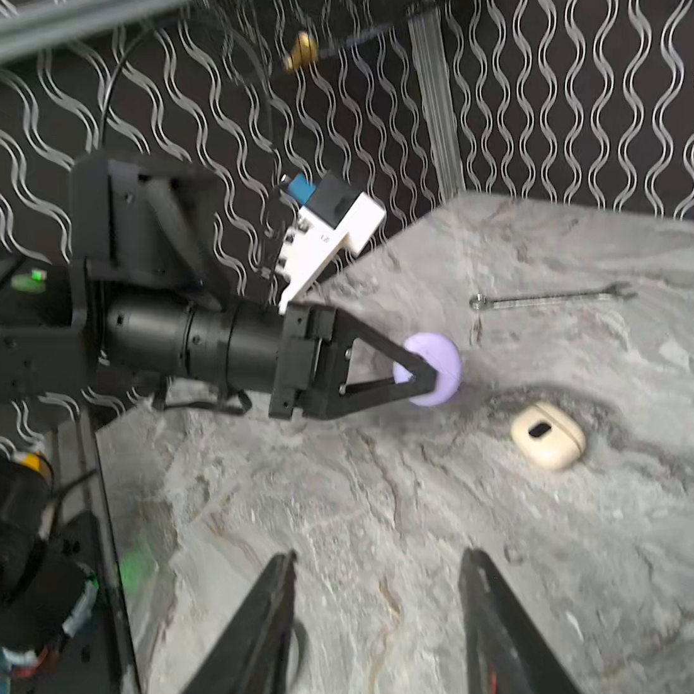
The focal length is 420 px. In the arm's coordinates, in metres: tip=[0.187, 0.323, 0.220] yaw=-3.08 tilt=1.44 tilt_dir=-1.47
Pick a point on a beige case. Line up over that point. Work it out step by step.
Beige case: at (548, 436)
Spot straight below the gripper: below the image
Error right in the image ≈ 0.089 m
Error up in the image ≈ 0.181 m
Image right, in the arm's axes = (cos(yaw), sin(yaw)) = (cos(-3.08), sin(-3.08)) = (-0.998, -0.062)
Image up, in the arm's axes = (-sin(yaw), cos(yaw)) = (0.062, -0.998)
Move = error right × image right + error up × image up = 0.089 × (-0.998, -0.062) + 0.181 × (0.062, -0.998) = (-0.078, -0.186) m
Goal = tip + move = (0.187, 0.323) + (-0.078, -0.186) = (0.109, 0.137) m
Distance to move = √((-0.078)² + (-0.186)²) = 0.202 m
Lined up to begin with (within 0.02 m)? 0.202 ≥ 0.02, so no
